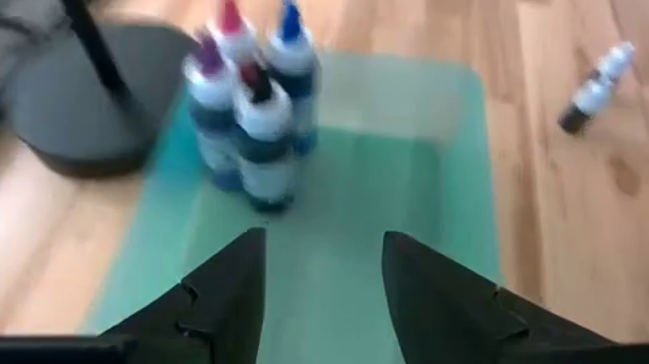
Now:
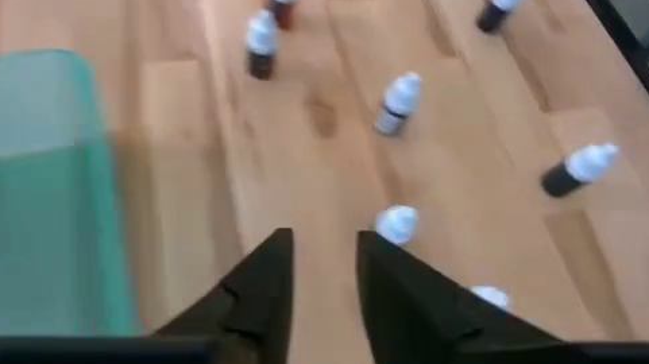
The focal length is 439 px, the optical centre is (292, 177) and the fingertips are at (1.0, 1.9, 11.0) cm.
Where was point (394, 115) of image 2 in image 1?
out of view
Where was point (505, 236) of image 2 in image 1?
out of view
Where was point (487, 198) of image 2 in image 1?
out of view
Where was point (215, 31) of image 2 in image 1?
[533, 89]
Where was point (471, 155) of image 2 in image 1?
out of view
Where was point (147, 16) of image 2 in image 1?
[479, 65]
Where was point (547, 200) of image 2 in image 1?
out of view
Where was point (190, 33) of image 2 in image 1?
[512, 85]
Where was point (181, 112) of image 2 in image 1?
[500, 138]
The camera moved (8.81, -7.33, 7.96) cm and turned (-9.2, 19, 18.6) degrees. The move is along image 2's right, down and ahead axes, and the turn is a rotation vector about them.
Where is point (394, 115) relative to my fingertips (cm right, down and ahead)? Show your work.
In image 1: out of view, so can't triangulate
Depth by eye ≈ 26.1 cm
Right of the camera = (x - centre x) * depth / focal length = (394 - 292) * 26.1 / 439 = 6.1 cm
Down from the camera = (y - centre y) * depth / focal length = (115 - 177) * 26.1 / 439 = -3.7 cm
Offset = (right, down, depth) - fingertips = (6.1, -3.7, 26.1) - (1.0, 1.9, 11.0) = (5.1, -5.6, 15.1) cm
Is that point where the fingertips would close? no
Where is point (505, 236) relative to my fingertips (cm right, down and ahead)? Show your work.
In image 1: out of view, so can't triangulate
Depth by eye ≈ 25.7 cm
Right of the camera = (x - centre x) * depth / focal length = (505 - 292) * 25.7 / 439 = 12.5 cm
Down from the camera = (y - centre y) * depth / focal length = (236 - 177) * 25.7 / 439 = 3.5 cm
Offset = (right, down, depth) - fingertips = (12.5, 3.5, 25.7) - (1.0, 1.9, 11.0) = (11.5, 1.6, 14.7) cm
Is that point where the fingertips would close? no
